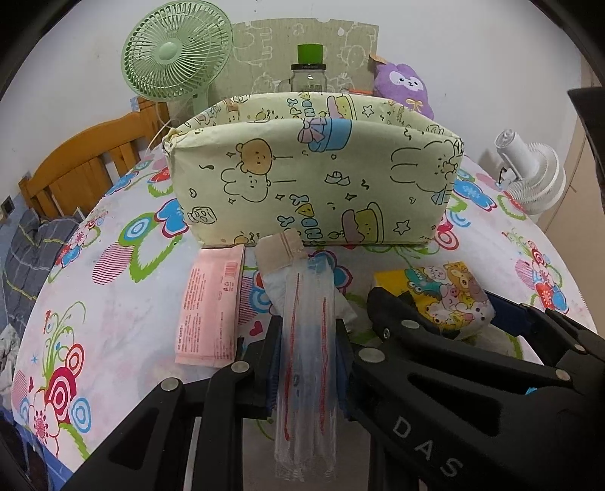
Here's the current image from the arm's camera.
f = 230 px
Operator: Quick one: depth of the point at (x=217, y=147)?
Robot: Approximately 11.0 cm.
Operator: Quick one: depth of the point at (x=440, y=235)?
Robot: Approximately 19.4 cm.
Operator: Quick one: depth of the point at (x=163, y=225)?
Robot: Approximately 21.0 cm.
Operator: Quick one: depth of the point at (x=422, y=96)?
Robot: Approximately 38.5 cm.
Operator: Quick one: depth of the point at (x=211, y=274)?
Robot: Approximately 15.2 cm.
Operator: Quick one: depth of the point at (x=405, y=149)?
Robot: Approximately 11.6 cm.
Operator: Less than 4.8 cm between the lens and the point at (x=428, y=303)?
Robot: No.
